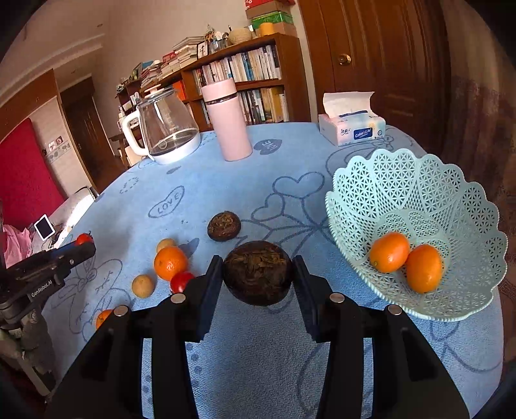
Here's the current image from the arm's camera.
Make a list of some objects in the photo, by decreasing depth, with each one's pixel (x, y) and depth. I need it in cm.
wooden bookshelf: [124, 96]; 197.9 cm
wooden bookshelf: [293, 82]; 87.3 cm
glass electric kettle: [170, 133]; 43.7 cm
tissue pack: [349, 117]; 33.4 cm
pink thermos bottle: [224, 109]; 32.2 cm
orange oval fruit: [169, 261]; 18.6 cm
red cherry tomato: [178, 283]; 17.1 cm
orange oval fruit: [390, 252]; 13.7 cm

